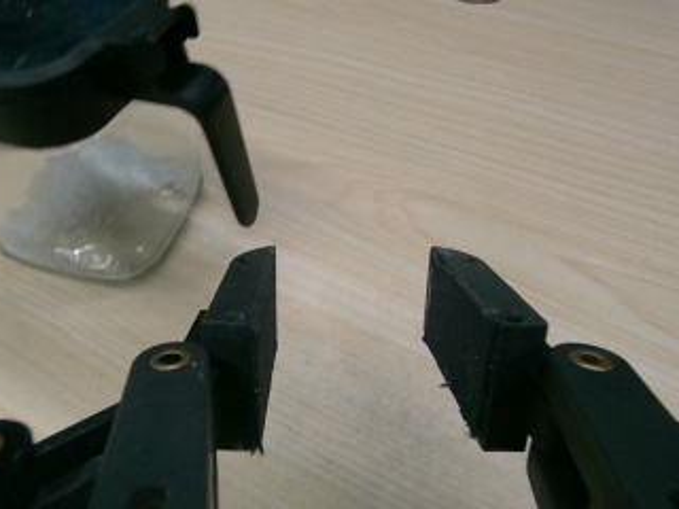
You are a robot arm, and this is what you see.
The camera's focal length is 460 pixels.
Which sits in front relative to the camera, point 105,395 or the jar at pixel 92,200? Point 105,395
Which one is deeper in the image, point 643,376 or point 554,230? Point 554,230
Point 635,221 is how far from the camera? 8.4 in
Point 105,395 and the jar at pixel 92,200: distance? 3.8 in
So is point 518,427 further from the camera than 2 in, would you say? Yep
